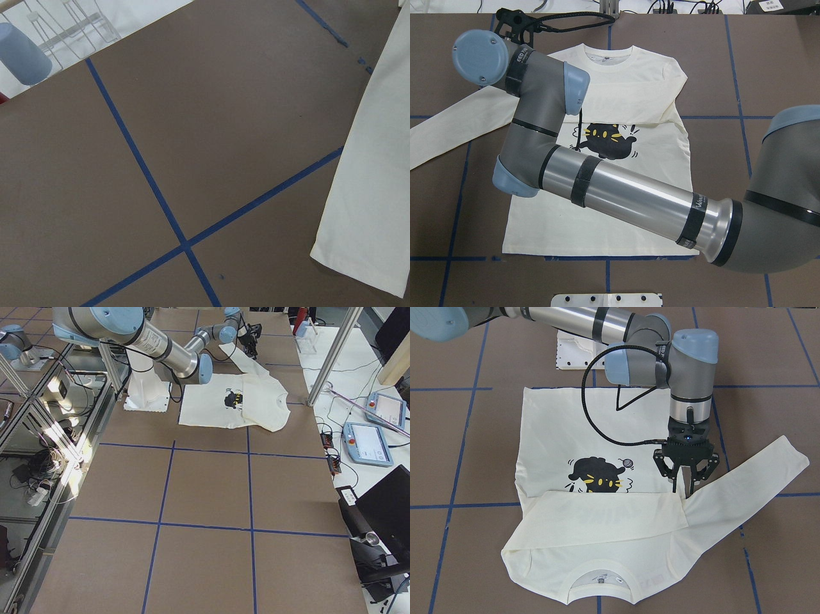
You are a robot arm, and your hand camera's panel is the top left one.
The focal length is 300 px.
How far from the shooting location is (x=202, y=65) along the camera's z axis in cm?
53.5

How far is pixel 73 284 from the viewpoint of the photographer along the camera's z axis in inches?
16.78

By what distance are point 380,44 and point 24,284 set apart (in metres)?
0.69

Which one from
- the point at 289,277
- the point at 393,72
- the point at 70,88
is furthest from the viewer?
the point at 70,88

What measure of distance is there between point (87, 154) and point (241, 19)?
374 mm

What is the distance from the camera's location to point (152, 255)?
1.403 feet

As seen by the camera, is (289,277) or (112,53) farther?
(112,53)

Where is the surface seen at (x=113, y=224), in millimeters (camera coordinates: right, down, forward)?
(-138, 104, 450)

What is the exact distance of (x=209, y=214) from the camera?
43.9 centimetres

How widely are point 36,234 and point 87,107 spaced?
225 millimetres

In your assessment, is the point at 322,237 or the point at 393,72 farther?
the point at 393,72

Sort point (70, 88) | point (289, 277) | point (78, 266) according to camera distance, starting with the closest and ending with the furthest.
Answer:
1. point (289, 277)
2. point (78, 266)
3. point (70, 88)

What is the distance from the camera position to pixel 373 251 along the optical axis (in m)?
0.40

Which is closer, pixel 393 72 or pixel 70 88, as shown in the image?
pixel 393 72

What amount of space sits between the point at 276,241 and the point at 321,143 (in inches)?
6.51

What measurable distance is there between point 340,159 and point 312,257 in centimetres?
15.0

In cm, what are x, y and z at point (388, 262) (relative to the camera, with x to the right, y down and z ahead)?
(24.0, 14.1, 38.9)

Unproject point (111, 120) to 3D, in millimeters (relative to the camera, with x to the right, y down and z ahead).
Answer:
(-162, -61, 517)

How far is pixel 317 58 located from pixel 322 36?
48 mm

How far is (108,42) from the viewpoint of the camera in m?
0.71

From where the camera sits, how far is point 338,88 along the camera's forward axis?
19.19 inches

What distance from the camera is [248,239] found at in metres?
0.42

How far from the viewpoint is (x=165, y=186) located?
0.46 meters
